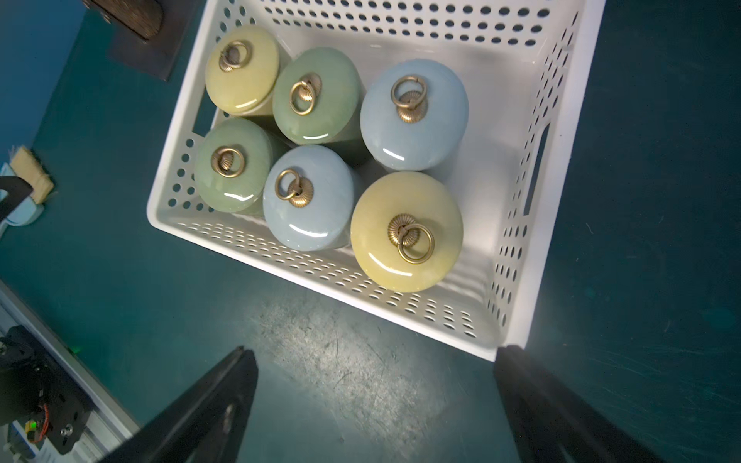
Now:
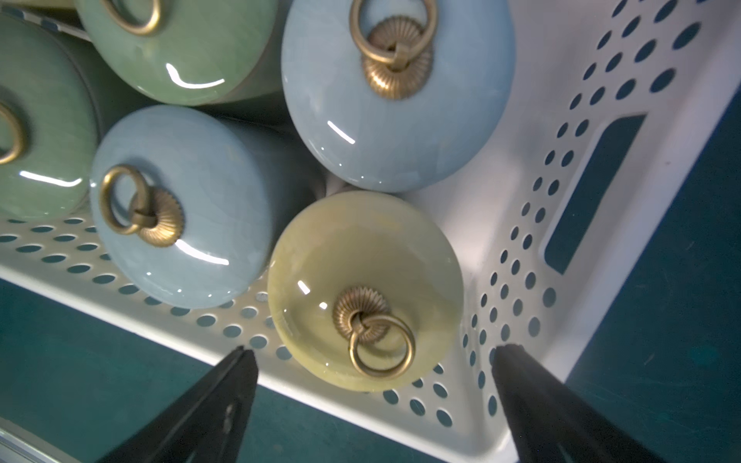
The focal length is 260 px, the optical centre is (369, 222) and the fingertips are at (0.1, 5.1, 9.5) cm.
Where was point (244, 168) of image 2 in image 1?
[342, 169]
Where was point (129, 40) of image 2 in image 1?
[297, 118]
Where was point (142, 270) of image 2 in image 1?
[288, 221]
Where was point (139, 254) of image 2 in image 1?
[287, 211]
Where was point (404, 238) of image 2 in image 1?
[423, 190]
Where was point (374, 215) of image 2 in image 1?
[407, 180]
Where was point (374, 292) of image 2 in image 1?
[410, 217]
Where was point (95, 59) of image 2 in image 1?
[274, 134]
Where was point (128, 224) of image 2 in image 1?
[286, 195]
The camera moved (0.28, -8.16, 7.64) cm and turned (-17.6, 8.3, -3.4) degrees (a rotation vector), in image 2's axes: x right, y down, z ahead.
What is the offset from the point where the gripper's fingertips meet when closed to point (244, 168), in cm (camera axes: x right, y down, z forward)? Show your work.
Same point in image 1: (342, 169)
Lens distortion: small
With the camera's turn undone = (342, 169) rotated by (17.6, -8.3, 3.4) degrees = (303, 71)
Parallax in y = 71 - 168 = -97 px
Pixels from centre = 71 - 222 = -151 px
Depth = (focal length · move down - pixels from centre · move ahead) / parallax = (260 · (-8.16) - (-151) · 7.64) / (-97) = (-2121.6 - (-1153.64)) / (-97) = -967.96 / (-97) = 10.0 cm
Right of the camera ≈ -4.8 cm
Down from the camera ≈ -1.9 cm
From the fingertips = (right, down, depth) - fingertips = (-4.8, -1.9, 10.0) - (0.1, 5.1, 9.5) = (-4.9, -7.0, 0.5) cm
Would the fingertips close on that exact spot? no
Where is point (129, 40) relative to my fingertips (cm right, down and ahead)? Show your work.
Same point in image 1: (297, 118)
Lens distortion: small
With the camera's turn undone = (297, 118) rotated by (17.6, -8.3, 3.4) degrees = (245, -9)
Parallax in x = 245 - 129 = 116 px
Pixels from centre = 245 - 369 = -124 px
Depth = (focal length · move right - pixels from centre · move ahead) / parallax = (260 · 0.28 - (-124) · 7.64) / 116 = (72.8 - (-947.36)) / 116 = 1020.16 / 116 = 8.8 cm
Right of the camera ≈ -8.2 cm
Down from the camera ≈ -5.7 cm
From the fingertips = (right, down, depth) - fingertips = (-8.2, -5.7, 8.8) - (0.1, 5.1, 9.5) = (-8.3, -10.8, -0.7) cm
Would the fingertips close on that exact spot? no
